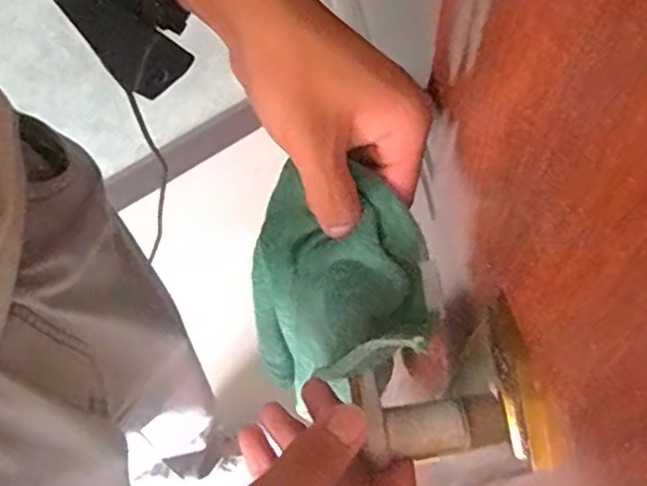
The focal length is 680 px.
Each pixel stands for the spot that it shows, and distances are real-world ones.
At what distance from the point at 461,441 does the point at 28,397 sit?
0.708ft

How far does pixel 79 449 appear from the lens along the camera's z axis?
37.4cm

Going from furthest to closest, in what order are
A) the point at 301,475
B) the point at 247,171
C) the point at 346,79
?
the point at 247,171 > the point at 346,79 > the point at 301,475

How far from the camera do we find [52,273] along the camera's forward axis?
0.361m

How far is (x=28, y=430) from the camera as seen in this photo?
34.6 centimetres

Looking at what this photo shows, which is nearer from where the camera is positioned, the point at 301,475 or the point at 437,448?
the point at 301,475

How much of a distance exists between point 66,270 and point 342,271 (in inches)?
6.66

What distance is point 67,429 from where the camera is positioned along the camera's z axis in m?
0.364

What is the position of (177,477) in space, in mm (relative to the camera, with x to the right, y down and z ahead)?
(-207, 332, 959)

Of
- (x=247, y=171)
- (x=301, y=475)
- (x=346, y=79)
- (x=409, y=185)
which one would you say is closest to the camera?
(x=301, y=475)

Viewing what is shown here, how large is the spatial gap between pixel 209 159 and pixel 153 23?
0.995 meters

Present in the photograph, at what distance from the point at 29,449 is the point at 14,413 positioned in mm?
24

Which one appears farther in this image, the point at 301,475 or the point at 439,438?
the point at 439,438

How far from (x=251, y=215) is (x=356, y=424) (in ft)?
3.441

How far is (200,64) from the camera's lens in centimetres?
122.4

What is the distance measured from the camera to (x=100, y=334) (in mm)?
404

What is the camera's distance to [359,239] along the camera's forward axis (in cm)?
28.2

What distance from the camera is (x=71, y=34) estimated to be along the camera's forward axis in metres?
1.029

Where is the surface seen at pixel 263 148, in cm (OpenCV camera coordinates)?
(-11.5, -17.9, 128.4)

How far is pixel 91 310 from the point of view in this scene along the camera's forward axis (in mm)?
388

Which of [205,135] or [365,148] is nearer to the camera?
[365,148]

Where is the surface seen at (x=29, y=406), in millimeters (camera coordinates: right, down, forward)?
(-149, 83, 342)

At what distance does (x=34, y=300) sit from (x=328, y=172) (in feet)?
0.592
